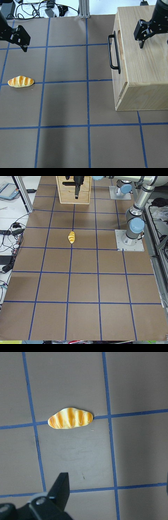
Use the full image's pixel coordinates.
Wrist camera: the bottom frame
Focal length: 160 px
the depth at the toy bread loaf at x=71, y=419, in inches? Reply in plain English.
It's about 19 inches away.
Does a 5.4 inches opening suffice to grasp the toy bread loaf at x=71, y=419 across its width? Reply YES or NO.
YES.
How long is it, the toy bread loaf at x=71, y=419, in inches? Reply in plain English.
Estimated 5 inches.
